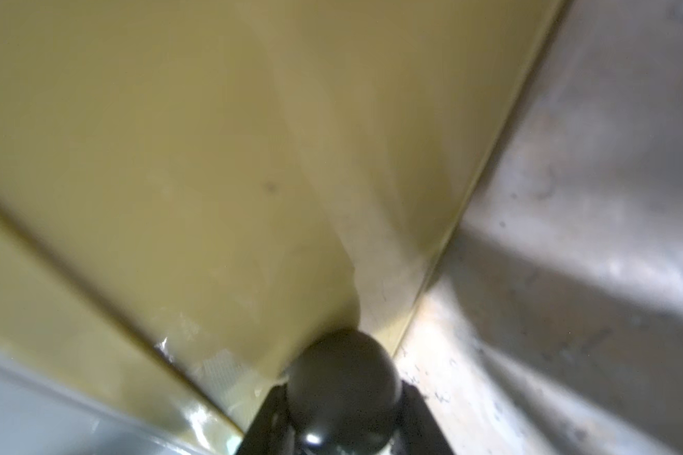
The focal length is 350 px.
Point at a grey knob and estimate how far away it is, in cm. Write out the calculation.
Pixel: (343, 385)
Opposite edges: (291, 420), (399, 377)
Apparent size = sqrt((399 - 291)^2 + (420 - 377)^2) = 116 px
Real size: about 2.6 cm
Distance = focal length * real size / apparent size = 350 * 2.6 / 116 = 7.8 cm
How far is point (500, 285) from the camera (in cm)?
7.6
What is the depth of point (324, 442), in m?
0.08
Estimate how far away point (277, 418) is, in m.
0.08
